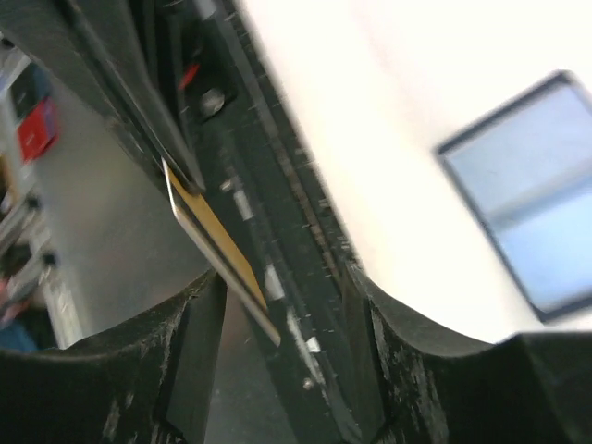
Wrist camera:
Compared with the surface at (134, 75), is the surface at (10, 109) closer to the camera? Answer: nope
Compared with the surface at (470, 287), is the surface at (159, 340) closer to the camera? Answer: yep
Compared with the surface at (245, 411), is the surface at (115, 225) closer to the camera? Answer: nope
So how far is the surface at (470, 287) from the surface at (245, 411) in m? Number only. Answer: 0.304
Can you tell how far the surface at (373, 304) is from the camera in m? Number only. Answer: 0.098
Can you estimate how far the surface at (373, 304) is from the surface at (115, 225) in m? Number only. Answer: 0.553
